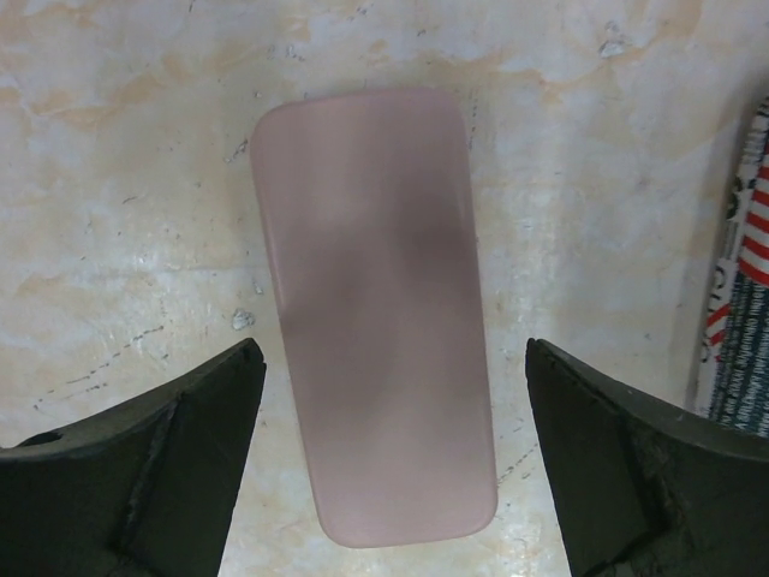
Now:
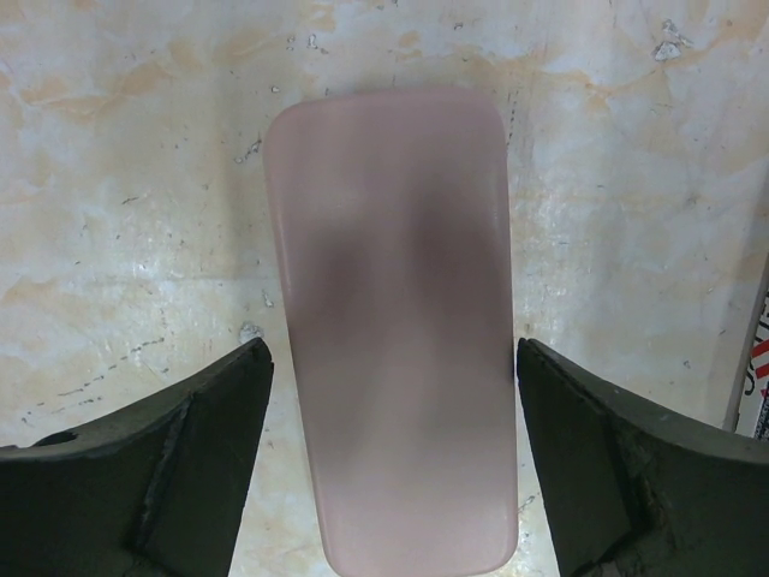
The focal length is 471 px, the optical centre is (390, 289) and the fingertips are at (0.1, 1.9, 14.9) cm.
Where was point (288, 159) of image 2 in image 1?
[269, 153]
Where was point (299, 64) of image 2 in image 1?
[279, 71]
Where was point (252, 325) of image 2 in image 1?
[244, 311]
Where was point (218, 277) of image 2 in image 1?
[211, 267]
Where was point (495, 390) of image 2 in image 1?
[471, 368]
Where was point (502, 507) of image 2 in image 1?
[482, 478]
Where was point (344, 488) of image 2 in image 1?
[336, 464]
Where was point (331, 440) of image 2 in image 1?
[322, 423]
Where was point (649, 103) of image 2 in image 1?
[598, 97]
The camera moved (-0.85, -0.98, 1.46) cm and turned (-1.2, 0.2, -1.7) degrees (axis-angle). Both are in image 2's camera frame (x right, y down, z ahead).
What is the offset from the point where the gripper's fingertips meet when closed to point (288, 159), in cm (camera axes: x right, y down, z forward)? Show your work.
Same point in image 1: (269, 153)
Lens distortion: small
With the camera's turn undone = (269, 153) rotated by (1.2, -0.2, 1.7) degrees = (271, 139)
Shift in y = 139 - 159 = -20 px
Pixels from centre = 139 - 289 = -150 px
Depth = (focal length * move down - pixels from centre * move ahead) / shift = (471 * (-0.98) - (-150) * 1.46) / (-20) = (-461.58 - (-219)) / (-20) = -242.58 / (-20) = 12.1 cm
Right of the camera = (x - centre x) * depth / focal length = (288 - 390) * 12.1 / 471 = -2.6 cm
Down from the camera = (y - centre y) * depth / focal length = (159 - 289) * 12.1 / 471 = -3.3 cm
Offset = (right, down, depth) - fingertips = (-2.6, -3.3, 12.1) - (0.1, 1.9, 14.9) = (-2.7, -5.2, -2.8) cm
Is that point where the fingertips would close? no
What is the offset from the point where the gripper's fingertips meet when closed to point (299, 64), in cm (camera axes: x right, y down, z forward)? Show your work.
Same point in image 1: (279, 71)
Lens distortion: small, but there's too little parallax to triangulate reliably
Depth by eye ~ 15.1 cm
Right of the camera = (x - centre x) * depth / focal length = (299 - 390) * 15.1 / 471 = -2.9 cm
Down from the camera = (y - centre y) * depth / focal length = (64 - 289) * 15.1 / 471 = -7.2 cm
Offset = (right, down, depth) - fingertips = (-2.9, -7.2, 15.1) - (0.1, 1.9, 14.9) = (-3.0, -9.1, 0.2) cm
Is that point where the fingertips would close? no
